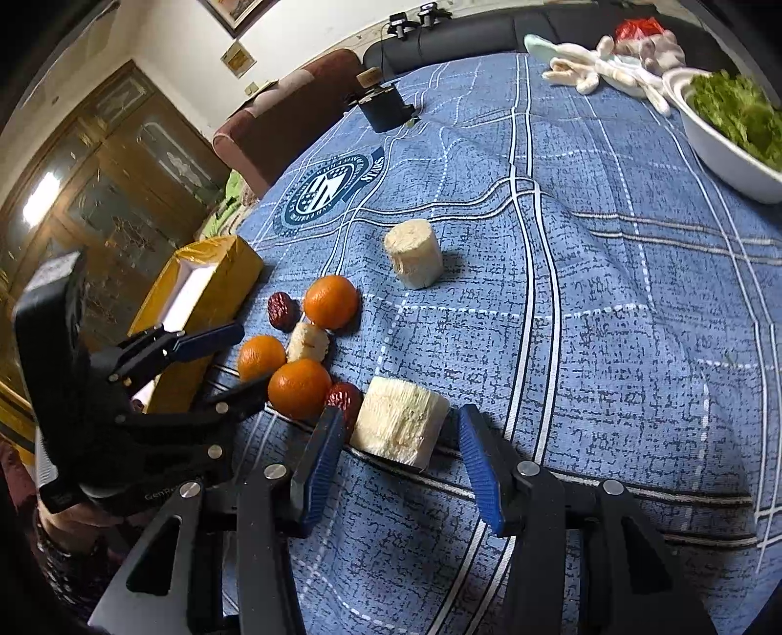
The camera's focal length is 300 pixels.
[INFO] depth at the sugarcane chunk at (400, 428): 105 millimeters
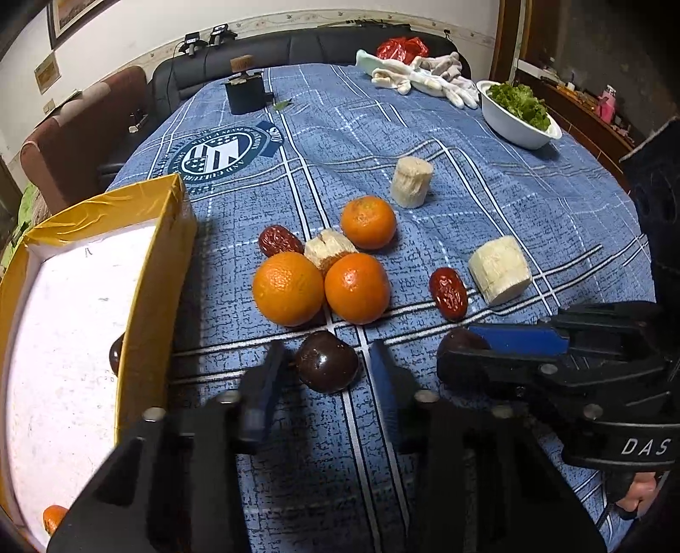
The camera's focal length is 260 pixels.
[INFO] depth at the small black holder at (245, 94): 296 millimeters
